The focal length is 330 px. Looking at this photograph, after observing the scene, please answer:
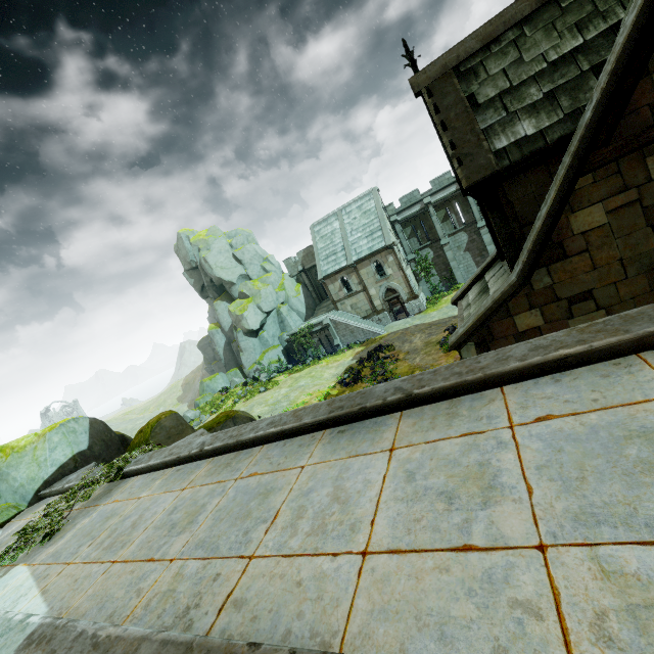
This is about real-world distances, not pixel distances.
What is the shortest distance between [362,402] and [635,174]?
22.2ft

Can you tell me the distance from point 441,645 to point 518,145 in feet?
28.0

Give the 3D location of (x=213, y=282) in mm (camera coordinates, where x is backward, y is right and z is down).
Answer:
(-41844, -14580, -5688)

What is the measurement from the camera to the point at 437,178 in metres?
35.9

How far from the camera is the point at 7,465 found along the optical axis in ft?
32.0

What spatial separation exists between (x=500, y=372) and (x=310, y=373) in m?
26.1

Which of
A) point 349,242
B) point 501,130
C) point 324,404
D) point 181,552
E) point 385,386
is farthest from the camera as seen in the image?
point 349,242

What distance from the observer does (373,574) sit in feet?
8.15

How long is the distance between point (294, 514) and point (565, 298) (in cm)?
720

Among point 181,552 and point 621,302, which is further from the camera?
point 621,302

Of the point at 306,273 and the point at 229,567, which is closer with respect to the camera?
the point at 229,567

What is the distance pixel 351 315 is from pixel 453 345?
1087 inches

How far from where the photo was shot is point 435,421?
155 inches

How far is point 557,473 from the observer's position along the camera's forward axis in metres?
2.54

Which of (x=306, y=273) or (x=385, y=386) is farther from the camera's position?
(x=306, y=273)

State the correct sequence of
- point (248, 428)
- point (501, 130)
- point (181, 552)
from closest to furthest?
point (181, 552) < point (248, 428) < point (501, 130)

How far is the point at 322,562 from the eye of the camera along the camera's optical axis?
9.23ft

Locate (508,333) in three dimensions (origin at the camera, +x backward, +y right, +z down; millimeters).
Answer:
(-7852, 4355, 159)

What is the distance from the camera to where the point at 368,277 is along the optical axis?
3375 centimetres

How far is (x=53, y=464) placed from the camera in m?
10.0

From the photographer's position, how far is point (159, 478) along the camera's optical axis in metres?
6.63

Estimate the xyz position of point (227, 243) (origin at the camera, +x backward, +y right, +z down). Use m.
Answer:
(-40.69, -12.40, -10.36)

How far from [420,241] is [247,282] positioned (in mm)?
20040
